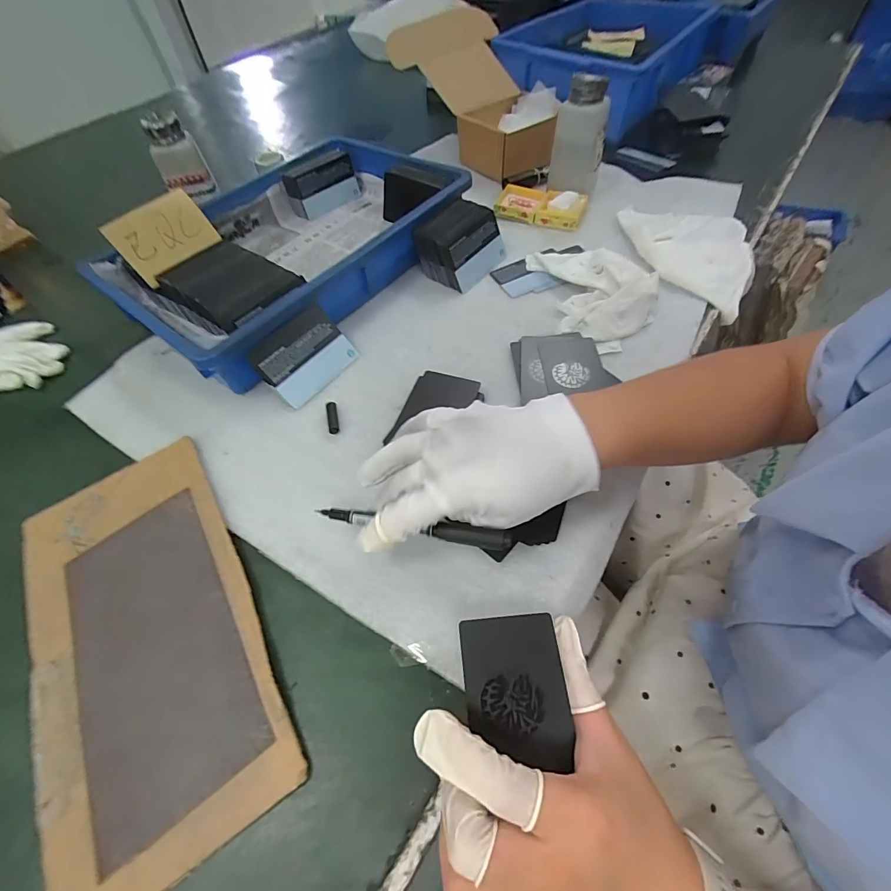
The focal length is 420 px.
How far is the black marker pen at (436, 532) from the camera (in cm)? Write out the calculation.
Opposite edges: (317, 512), (514, 544)
Physical span across the view ≈ 13.0 cm
Span in pixels = √((514 − 317)² + (544 − 512)²) = 200 px
Distance from the camera = focal length × physical span ÷ span in pixels = 420 × 13.0 ÷ 200 = 27.3 cm
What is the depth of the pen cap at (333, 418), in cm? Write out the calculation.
Opposite edges: (330, 401), (335, 434)
Physical span across the view ≈ 2.9 cm
Span in pixels = √((335 − 330)² + (434 − 401)²) = 33 px
Distance from the camera = focal length × physical span ÷ span in pixels = 420 × 2.9 ÷ 33 = 36.9 cm
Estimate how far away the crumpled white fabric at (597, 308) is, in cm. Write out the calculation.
Opposite edges: (530, 270), (646, 270)
Physical span across the view ≈ 12.2 cm
Span in pixels = 646 − 530 = 116 px
Distance from the camera = focal length × physical span ÷ span in pixels = 420 × 12.2 ÷ 116 = 44.2 cm
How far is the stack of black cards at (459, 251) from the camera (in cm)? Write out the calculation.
Opposite edges: (423, 272), (496, 219)
Physical span across the view ≈ 10.1 cm
Span in pixels = √((496 − 423)² + (272 − 219)²) = 90 px
Distance from the camera = focal length × physical span ÷ span in pixels = 420 × 10.1 ÷ 90 = 47.1 cm
